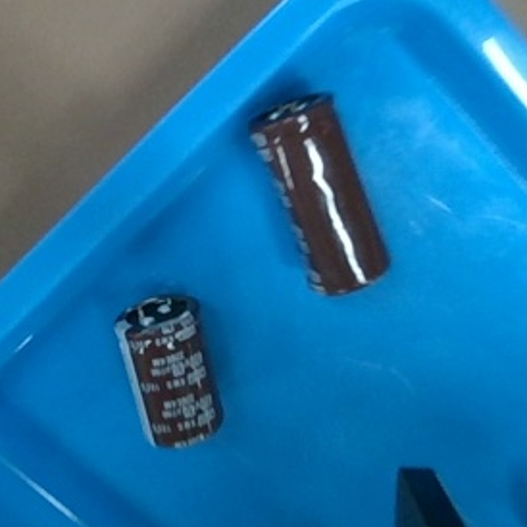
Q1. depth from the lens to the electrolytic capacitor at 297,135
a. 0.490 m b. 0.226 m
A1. b.

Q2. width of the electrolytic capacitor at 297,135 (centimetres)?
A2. 2.3 cm

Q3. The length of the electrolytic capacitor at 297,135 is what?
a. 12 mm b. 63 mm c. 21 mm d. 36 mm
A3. b.

